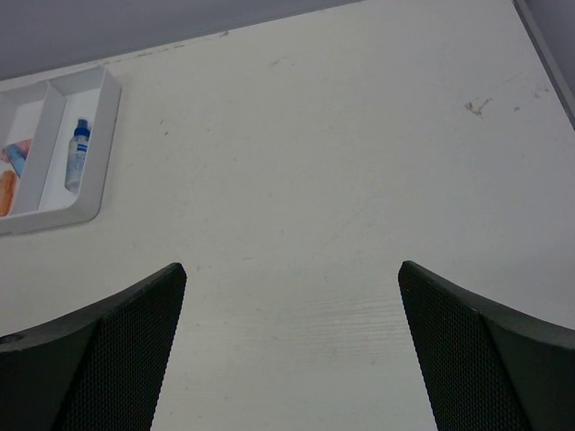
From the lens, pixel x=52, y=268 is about 19.4 inches away.
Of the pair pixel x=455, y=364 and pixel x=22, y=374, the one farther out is pixel x=455, y=364.
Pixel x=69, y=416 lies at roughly 3.0 inches from the camera.
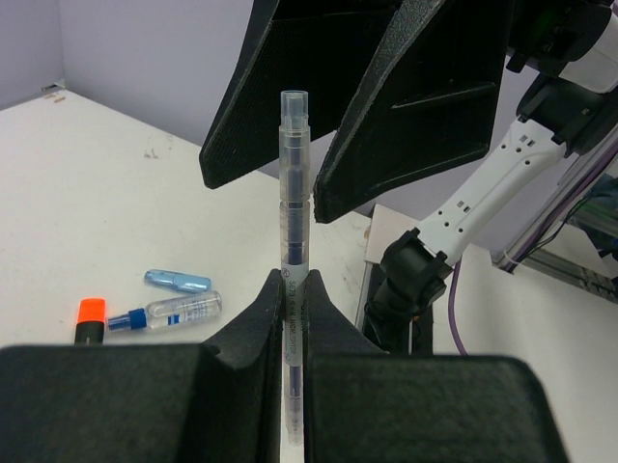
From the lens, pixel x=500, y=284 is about 29.7 inches away.
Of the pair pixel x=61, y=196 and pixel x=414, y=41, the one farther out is pixel x=61, y=196.
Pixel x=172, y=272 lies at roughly 19.8 inches from the camera.
